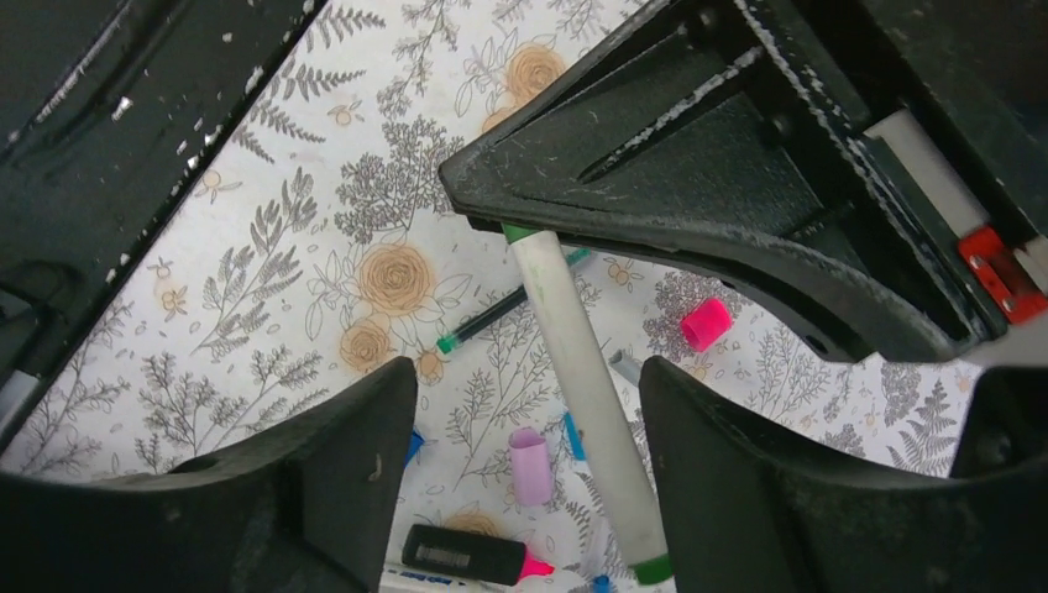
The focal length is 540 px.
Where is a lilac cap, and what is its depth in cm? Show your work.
Pixel: (529, 456)
Edge pixels: (525, 427), (536, 504)
Size in pixels = √((536 − 525)² + (504 − 427)²) = 78 px
Actual size ≈ 4.7 cm
Distance from the camera = focal length × actual size ÷ size in pixels = 540 × 4.7 ÷ 78 = 32.5 cm
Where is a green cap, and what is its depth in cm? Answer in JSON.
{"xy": [653, 568], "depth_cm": 12.8}
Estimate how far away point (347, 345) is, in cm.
29.9
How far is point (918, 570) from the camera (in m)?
0.046
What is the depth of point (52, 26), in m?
0.238
